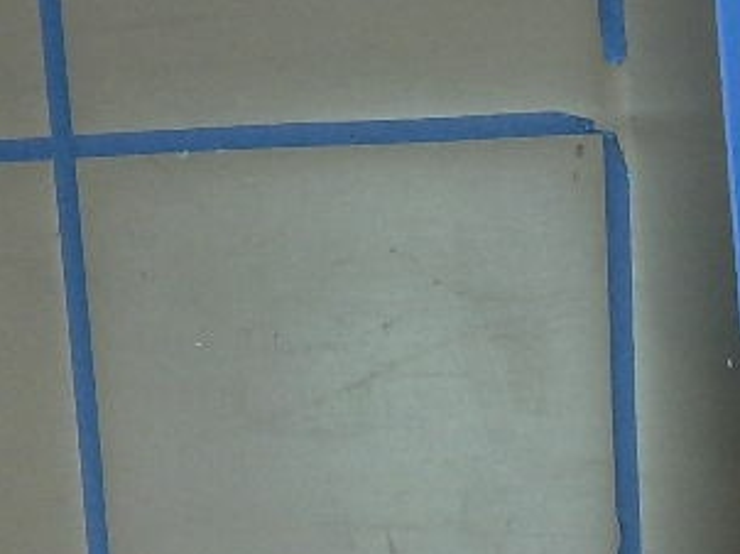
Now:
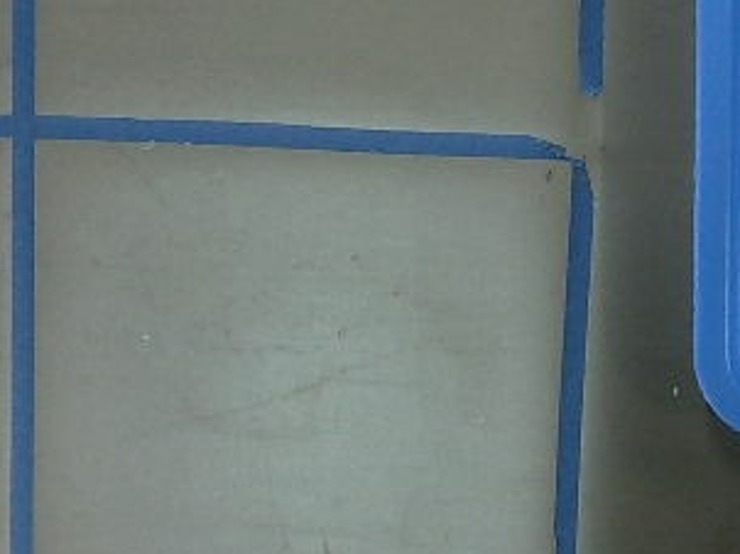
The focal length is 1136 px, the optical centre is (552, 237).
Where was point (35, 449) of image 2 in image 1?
[103, 462]
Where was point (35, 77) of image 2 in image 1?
[70, 97]
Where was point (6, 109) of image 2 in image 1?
[45, 131]
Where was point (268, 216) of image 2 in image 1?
[303, 216]
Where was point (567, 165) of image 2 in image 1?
[598, 138]
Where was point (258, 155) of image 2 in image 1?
[288, 156]
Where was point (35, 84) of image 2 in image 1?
[70, 105]
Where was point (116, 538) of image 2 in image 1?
[187, 543]
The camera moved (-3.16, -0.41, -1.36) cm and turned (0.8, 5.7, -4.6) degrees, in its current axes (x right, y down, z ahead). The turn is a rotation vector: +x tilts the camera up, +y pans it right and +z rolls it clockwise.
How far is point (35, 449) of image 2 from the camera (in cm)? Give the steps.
In image 1: (103, 462)
Lens distortion: small
Without the rotation = (103, 462) rotated by (-0.8, -5.7, 4.6) degrees = (-53, 446)
Shift in x = -53 - 35 = -88 px
Pixels from centre = -53 - 552 = -605 px
Depth = (focal length * move right - pixels from centre * move ahead) / shift = (1136 * (-3.16) - (-605) * (-1.36)) / (-88) = (-3589.76 - 822.8) / (-88) = -4412.56 / (-88) = 50.1 cm
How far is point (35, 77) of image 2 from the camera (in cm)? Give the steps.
In image 1: (70, 97)
Lens distortion: small
Without the rotation = (70, 97) rotated by (-0.8, -5.7, 4.6) degrees = (-55, 62)
Shift in x = -55 - 35 = -90 px
Pixels from centre = -55 - 552 = -607 px
Depth = (focal length * move right - pixels from centre * move ahead) / shift = (1136 * (-3.16) - (-607) * (-1.36)) / (-90) = (-3589.76 - 825.52) / (-90) = -4415.28 / (-90) = 49.1 cm
